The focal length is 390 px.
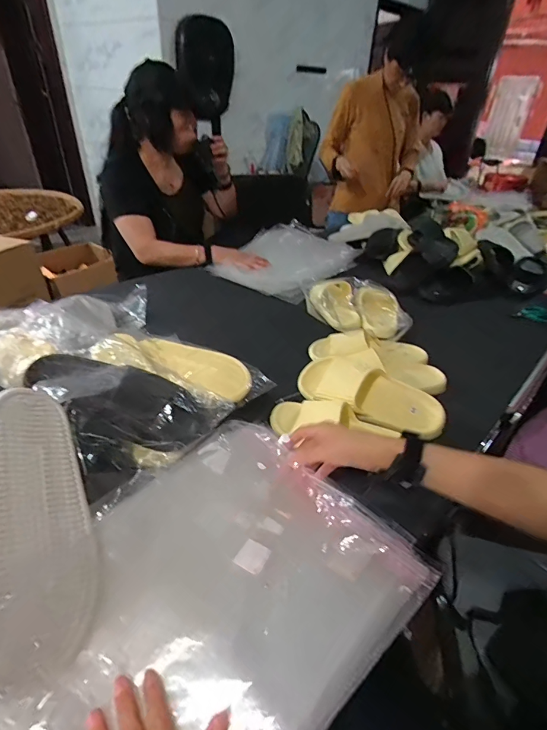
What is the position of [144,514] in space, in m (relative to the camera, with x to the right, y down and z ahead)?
(-0.159, 0.184, 0.479)

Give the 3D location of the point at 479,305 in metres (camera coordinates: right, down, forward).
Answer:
(0.582, -0.167, 1.104)

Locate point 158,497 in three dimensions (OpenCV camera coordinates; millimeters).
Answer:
(-147, 168, 498)

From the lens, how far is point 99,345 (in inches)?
25.01

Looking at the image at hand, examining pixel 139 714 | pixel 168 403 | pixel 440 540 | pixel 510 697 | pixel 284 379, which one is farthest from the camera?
pixel 284 379

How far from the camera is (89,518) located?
1.431 feet

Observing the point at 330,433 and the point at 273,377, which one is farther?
the point at 273,377

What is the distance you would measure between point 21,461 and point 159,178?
1167 millimetres

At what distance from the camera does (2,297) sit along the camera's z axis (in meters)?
1.901

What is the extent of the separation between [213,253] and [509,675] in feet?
4.063

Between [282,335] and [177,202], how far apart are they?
0.736m

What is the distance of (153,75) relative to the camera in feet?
3.810

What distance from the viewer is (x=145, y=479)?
50.5 centimetres

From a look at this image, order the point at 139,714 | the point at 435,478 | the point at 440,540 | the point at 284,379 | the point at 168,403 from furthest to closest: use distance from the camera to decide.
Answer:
1. the point at 284,379
2. the point at 440,540
3. the point at 168,403
4. the point at 435,478
5. the point at 139,714

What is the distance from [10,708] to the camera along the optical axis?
314 millimetres

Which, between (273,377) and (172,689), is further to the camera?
(273,377)

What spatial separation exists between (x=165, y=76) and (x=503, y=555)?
1546mm

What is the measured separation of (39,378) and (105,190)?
1.014 m

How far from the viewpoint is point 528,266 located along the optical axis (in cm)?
130.7

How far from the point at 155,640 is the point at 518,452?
99.5cm

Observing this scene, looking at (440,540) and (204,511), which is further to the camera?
(440,540)

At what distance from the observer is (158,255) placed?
1.257 m

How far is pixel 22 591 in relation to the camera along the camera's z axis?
0.353m
